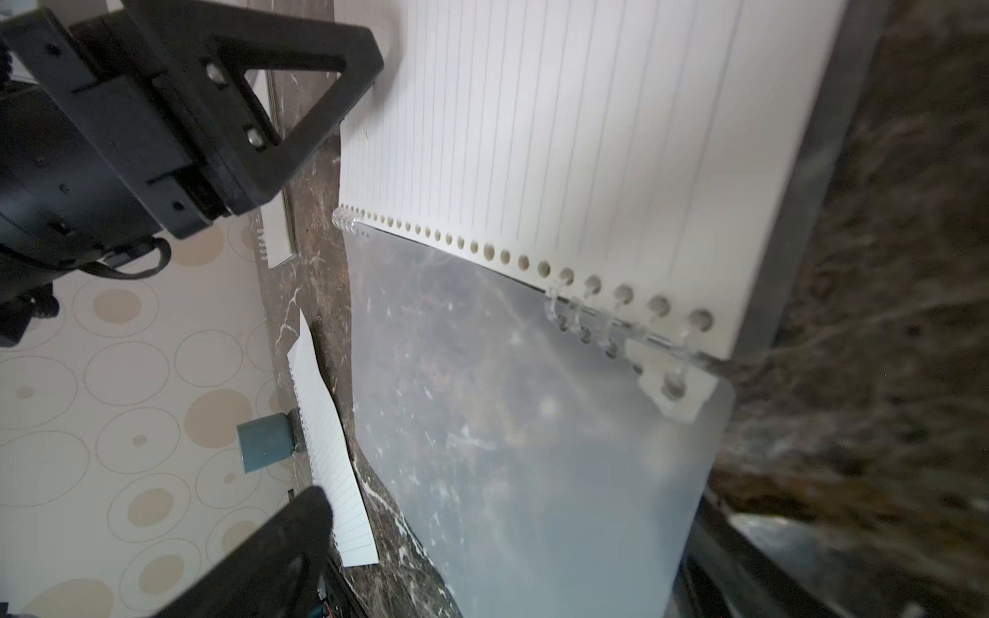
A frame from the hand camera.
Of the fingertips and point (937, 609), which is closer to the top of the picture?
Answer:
The fingertips are nearer the top of the picture than point (937, 609).
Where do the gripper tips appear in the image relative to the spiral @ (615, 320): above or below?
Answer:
The gripper tips appear below the spiral @ (615, 320) in the image.
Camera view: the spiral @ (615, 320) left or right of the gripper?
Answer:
The spiral @ (615, 320)? right.
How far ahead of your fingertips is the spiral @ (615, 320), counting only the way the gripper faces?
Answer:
The spiral @ (615, 320): 0.027 meters.
